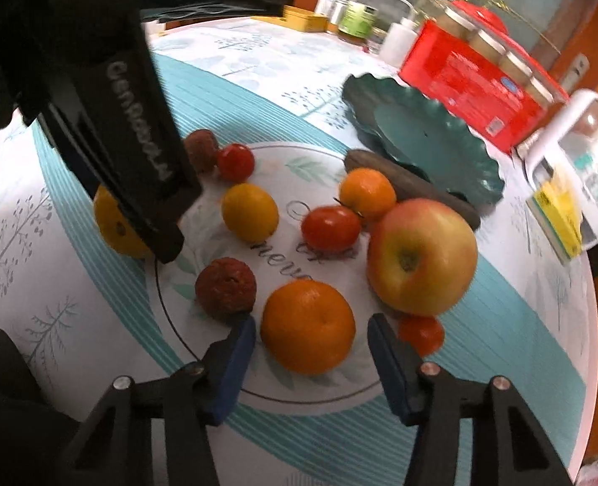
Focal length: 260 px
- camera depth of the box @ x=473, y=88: 323 mm
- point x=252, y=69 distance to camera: 281 mm
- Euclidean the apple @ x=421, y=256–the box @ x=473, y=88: 440 mm
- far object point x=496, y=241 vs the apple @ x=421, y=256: point x=496, y=241
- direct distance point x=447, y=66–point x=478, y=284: 395 mm
